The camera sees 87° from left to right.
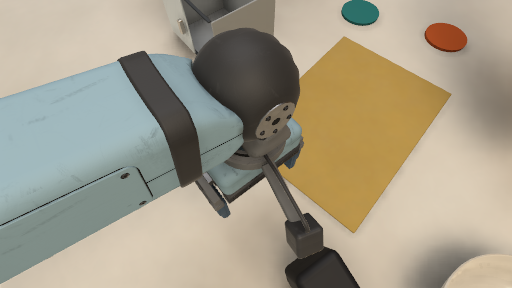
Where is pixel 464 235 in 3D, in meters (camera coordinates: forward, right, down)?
(0.398, 0.304, 0.134)

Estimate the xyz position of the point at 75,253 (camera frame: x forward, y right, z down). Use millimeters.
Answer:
(394, -261, 158)

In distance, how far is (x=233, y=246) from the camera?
1.297 ft

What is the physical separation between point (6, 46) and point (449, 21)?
3.226ft

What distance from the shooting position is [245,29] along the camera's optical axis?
6.84 inches

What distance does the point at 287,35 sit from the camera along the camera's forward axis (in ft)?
1.965

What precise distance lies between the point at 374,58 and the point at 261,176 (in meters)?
0.421

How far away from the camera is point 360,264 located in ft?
1.252

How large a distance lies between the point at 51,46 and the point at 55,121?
2.044 feet

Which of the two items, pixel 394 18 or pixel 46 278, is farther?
pixel 394 18

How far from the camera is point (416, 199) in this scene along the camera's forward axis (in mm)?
424

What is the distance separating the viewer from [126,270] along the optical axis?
0.382 metres

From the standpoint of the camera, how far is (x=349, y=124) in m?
0.485

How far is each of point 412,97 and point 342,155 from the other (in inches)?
7.49

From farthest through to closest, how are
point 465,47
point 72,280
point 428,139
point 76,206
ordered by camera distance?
point 465,47
point 428,139
point 72,280
point 76,206

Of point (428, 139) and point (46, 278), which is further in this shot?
point (428, 139)

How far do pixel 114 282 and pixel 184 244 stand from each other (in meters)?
0.103

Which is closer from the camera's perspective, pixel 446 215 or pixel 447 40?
pixel 446 215

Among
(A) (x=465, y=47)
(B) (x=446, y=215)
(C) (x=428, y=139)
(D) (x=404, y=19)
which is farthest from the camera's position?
(D) (x=404, y=19)

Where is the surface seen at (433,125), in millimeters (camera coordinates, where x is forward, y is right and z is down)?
(486, 317, -33)

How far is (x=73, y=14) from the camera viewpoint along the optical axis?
64.3 cm

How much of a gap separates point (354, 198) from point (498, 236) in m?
0.208

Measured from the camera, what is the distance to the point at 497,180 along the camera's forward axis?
43.6 cm
